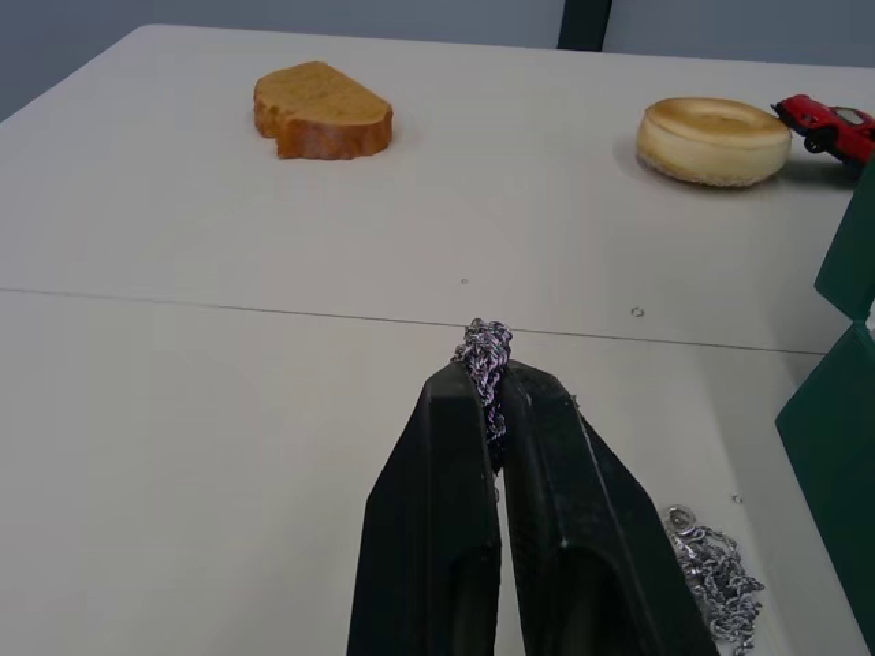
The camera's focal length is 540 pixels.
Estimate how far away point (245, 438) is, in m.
0.207
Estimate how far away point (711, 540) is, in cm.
18.2
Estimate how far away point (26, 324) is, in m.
0.248
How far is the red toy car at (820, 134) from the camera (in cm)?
32.6
